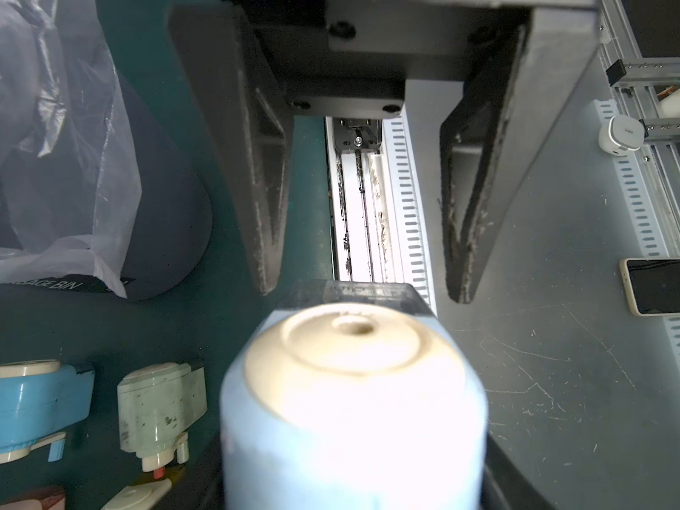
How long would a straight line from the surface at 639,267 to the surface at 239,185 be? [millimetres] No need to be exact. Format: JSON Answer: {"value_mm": 563}
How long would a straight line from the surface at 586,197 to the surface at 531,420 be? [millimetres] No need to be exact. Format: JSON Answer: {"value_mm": 321}
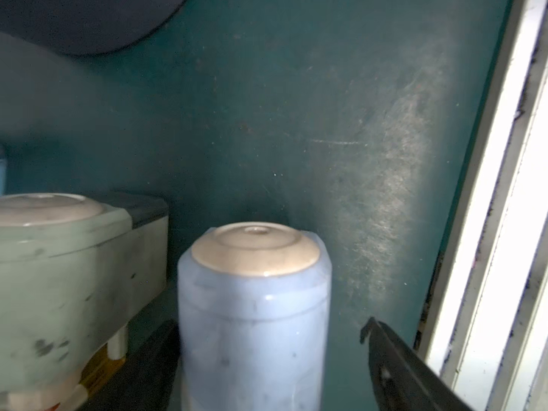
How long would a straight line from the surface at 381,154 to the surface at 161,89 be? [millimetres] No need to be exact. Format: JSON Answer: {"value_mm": 140}
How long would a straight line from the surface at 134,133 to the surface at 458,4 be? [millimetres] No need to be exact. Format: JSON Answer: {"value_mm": 201}
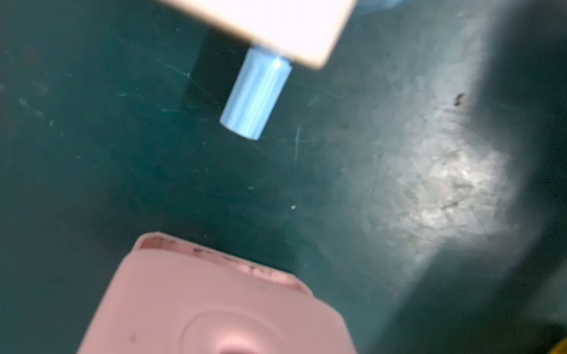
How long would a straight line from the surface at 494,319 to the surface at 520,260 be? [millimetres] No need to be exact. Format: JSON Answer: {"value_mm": 20}
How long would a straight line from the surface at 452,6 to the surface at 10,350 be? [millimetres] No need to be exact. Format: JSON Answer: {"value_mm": 180}
